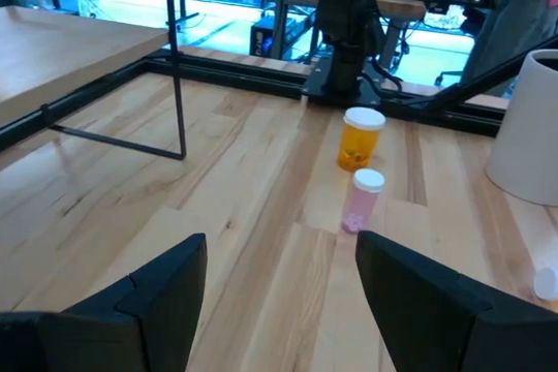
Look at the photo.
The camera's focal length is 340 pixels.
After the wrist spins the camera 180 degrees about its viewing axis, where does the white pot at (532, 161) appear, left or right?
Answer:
left
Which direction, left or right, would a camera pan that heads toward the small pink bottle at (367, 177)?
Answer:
right
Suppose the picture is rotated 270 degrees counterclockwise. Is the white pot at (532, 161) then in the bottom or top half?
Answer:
bottom
